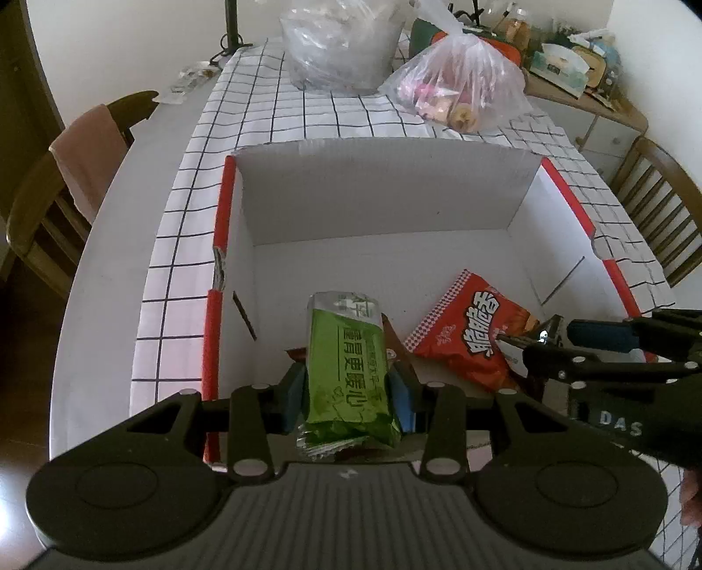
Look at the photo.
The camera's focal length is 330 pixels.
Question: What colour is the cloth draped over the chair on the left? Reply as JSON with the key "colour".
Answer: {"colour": "pink"}

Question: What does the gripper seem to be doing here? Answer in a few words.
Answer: handling a snack packet at a box

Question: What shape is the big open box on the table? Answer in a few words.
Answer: rectangular

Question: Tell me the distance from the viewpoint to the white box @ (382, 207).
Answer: Approximately 29.1cm.

